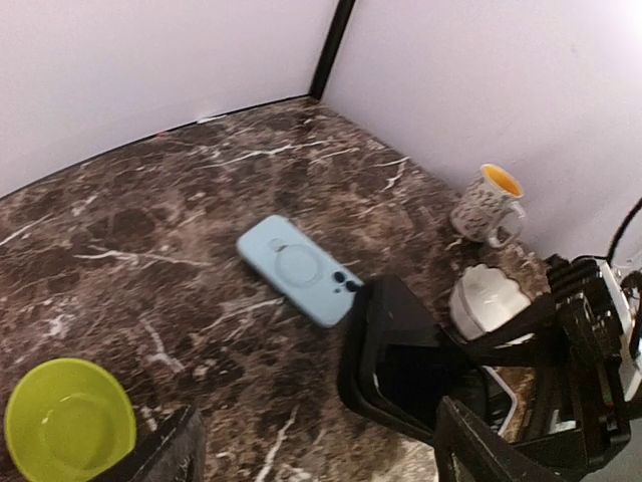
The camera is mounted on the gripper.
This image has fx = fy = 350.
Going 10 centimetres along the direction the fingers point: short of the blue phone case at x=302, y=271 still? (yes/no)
yes
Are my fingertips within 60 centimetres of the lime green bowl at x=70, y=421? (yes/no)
yes
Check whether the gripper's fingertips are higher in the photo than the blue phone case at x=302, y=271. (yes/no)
no
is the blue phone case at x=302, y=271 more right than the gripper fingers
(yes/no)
no
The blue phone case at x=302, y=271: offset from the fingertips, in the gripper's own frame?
left 1.6 centimetres / down 10.6 centimetres / forward 28.8 centimetres
